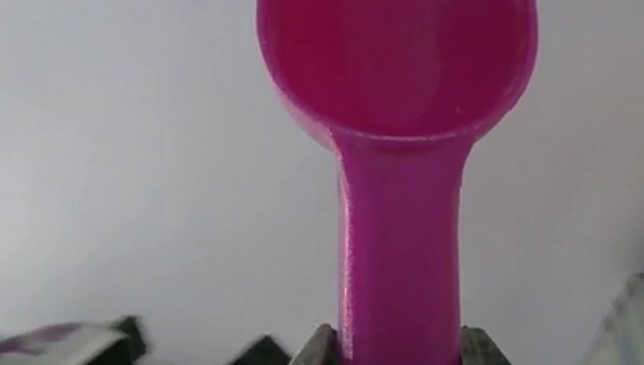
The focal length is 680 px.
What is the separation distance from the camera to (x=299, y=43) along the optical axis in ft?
0.445

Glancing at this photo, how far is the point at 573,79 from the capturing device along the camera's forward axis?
0.541m

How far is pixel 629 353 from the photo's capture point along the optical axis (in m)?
0.632

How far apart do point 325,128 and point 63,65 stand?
0.500 m

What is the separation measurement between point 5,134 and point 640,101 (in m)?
0.538

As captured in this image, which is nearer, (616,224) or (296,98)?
(296,98)

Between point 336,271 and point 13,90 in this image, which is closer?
point 13,90

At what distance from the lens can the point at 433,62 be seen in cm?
13.2

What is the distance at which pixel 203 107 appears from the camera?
59.6cm

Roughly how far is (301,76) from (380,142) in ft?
0.065

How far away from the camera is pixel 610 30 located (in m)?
0.513

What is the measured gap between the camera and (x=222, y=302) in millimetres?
739

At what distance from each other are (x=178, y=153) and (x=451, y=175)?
51.9cm

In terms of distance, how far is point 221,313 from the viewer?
2.456ft

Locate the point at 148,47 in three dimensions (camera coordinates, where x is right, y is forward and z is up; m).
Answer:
(-0.131, 0.567, 0.103)

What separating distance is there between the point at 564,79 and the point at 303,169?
240 millimetres

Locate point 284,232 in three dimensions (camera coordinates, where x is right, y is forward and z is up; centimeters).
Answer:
(-3.4, 67.1, -4.9)

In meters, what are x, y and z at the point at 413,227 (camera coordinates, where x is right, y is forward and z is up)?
(0.017, 0.127, -0.008)

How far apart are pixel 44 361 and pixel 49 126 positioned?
13.17 inches

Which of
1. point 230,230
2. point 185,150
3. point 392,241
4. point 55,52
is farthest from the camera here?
point 230,230

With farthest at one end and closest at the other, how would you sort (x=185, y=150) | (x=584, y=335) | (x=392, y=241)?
(x=584, y=335), (x=185, y=150), (x=392, y=241)

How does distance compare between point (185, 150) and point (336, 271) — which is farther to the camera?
point (336, 271)

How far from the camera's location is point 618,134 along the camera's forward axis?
0.568m
